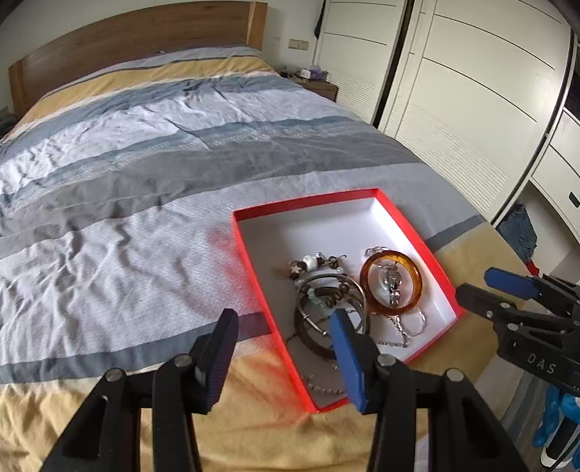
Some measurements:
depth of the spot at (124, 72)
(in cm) About 79.7 cm.
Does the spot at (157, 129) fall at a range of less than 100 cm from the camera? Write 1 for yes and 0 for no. 1
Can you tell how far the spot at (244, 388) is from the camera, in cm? About 16.5 cm.
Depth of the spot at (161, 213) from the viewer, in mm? About 280 mm.
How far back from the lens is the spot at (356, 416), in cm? About 15.8 cm.
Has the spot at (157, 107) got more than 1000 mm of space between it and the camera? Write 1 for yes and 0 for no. 0
